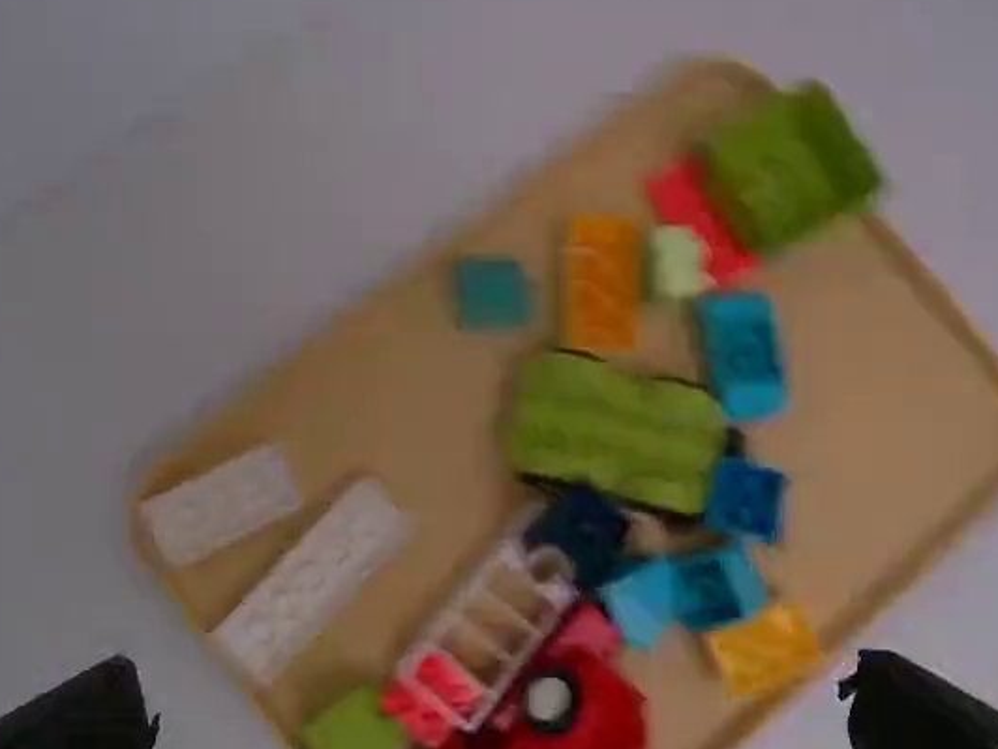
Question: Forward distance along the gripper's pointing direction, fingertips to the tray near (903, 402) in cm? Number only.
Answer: 27.2

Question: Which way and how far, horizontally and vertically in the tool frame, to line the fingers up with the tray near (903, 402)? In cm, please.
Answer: 20.7 right / 7.9 down

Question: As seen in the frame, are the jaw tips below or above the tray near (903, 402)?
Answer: below

